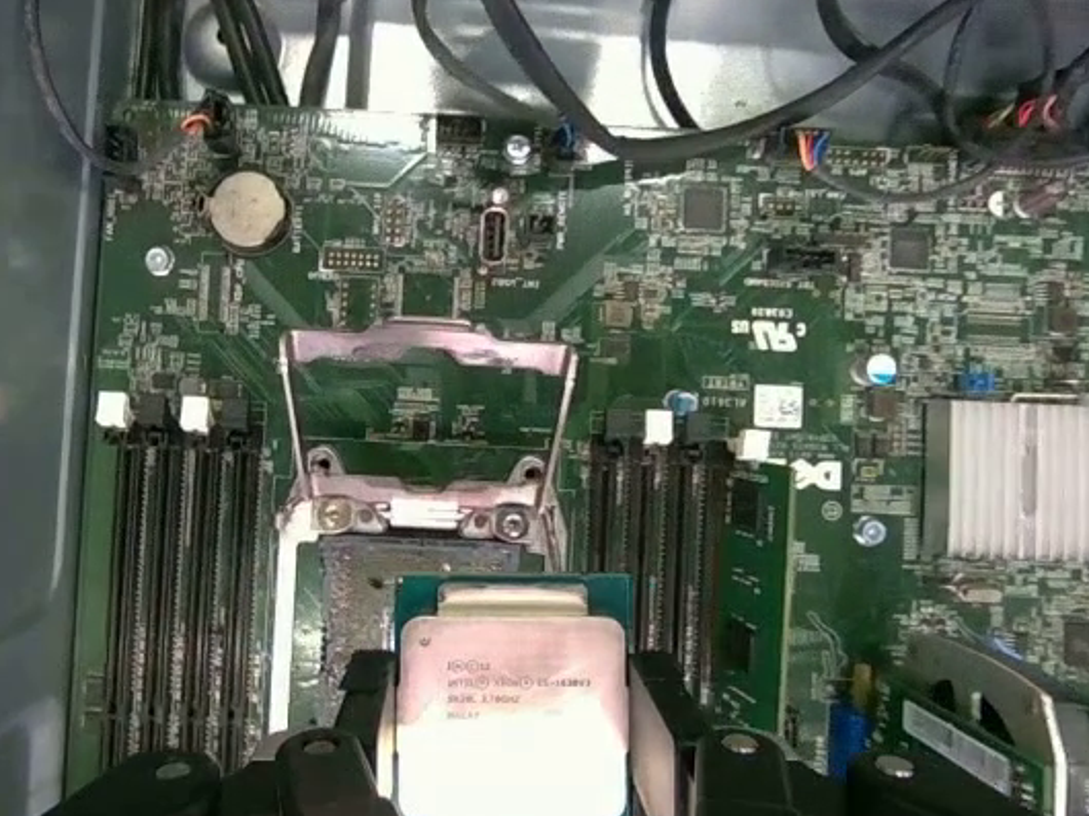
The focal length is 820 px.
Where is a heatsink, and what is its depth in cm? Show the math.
Location: (1018, 471)
Endpoints: (1015, 559), (1020, 403)
Size in pixels = sqrt((1020 - 1015)^2 + (559 - 403)^2) = 156 px
Physical size ≈ 4.1 cm
Depth = focal length * physical size / size in pixels = 820 * 4.1 / 156 = 21.6 cm
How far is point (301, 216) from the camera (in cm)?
22.0
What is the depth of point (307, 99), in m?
0.234
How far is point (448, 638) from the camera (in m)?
0.155
